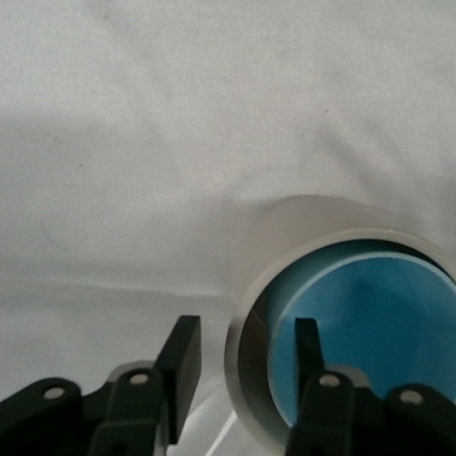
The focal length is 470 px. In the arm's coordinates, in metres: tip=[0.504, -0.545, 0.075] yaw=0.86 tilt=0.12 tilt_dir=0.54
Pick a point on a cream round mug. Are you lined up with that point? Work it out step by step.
Cream round mug: at (284, 247)
Where the gripper would land: (246, 356)
Error right in the picture ≈ 0.016 m
Error up in the picture ≈ 0.036 m
Picture right, in the arm's axes = (cos(yaw), sin(yaw)) = (cos(0.86), sin(0.86)) = (0.652, 0.758)
Picture up, in the arm's axes = (-sin(yaw), cos(yaw)) = (-0.758, 0.652)
Move = error right · picture right + error up · picture up = 0.016 · (0.652, 0.758) + 0.036 · (-0.758, 0.652) = (-0.017, 0.036) m
Goal = tip + move = (0.504, -0.545) + (-0.017, 0.036) = (0.487, -0.509) m
Length of the move = √((-0.017)² + 0.036²) = 0.040 m
Lined up (within 0.02 m)? 0.040 ≥ 0.02, so no
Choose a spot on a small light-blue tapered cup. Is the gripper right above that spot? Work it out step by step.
Small light-blue tapered cup: at (375, 326)
Where the gripper would land: (246, 356)
Error right in the picture ≈ 0.062 m
Error up in the picture ≈ -0.012 m (measured in the arm's xy plane; from this camera angle, the point appears above the landing spot)
Picture right, in the arm's axes = (cos(yaw), sin(yaw)) = (cos(0.86), sin(0.86)) = (0.652, 0.758)
Picture up, in the arm's axes = (-sin(yaw), cos(yaw)) = (-0.758, 0.652)
Move = error right · picture right + error up · picture up = 0.062 · (0.652, 0.758) + (-0.012) · (-0.758, 0.652) = (0.050, 0.039) m
Goal = tip + move = (0.504, -0.545) + (0.050, 0.039) = (0.554, -0.506) m
Length of the move = √(0.050² + 0.039²) = 0.063 m
Lined up (within 0.02 m)? 0.063 ≥ 0.02, so no
